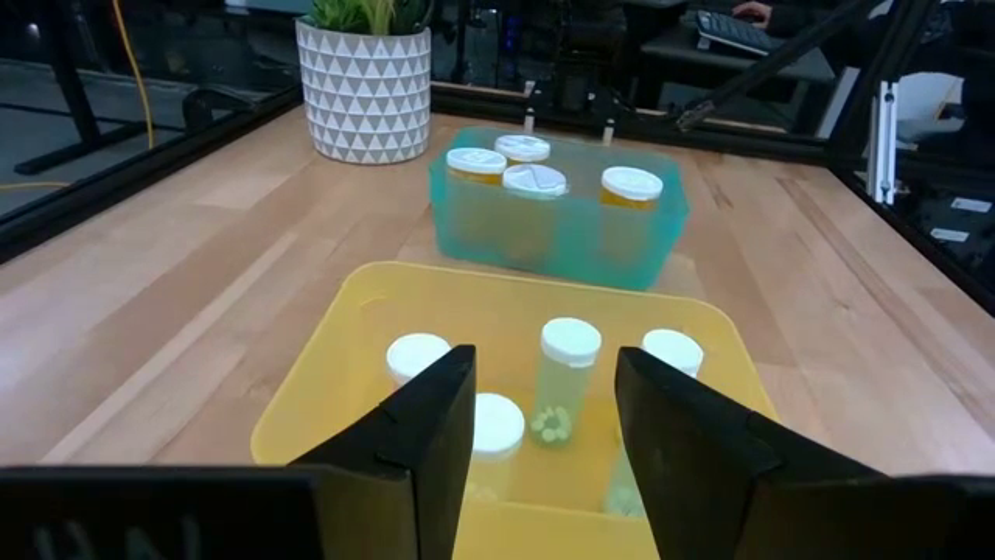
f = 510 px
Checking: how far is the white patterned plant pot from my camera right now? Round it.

Its depth is about 0.49 meters.

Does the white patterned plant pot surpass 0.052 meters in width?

Yes

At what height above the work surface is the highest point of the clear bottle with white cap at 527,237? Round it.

It reaches 0.07 meters.

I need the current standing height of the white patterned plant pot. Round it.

It's 0.12 meters tall.

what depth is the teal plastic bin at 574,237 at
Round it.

That's 0.36 meters.

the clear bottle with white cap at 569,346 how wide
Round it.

Around 0.02 meters across.

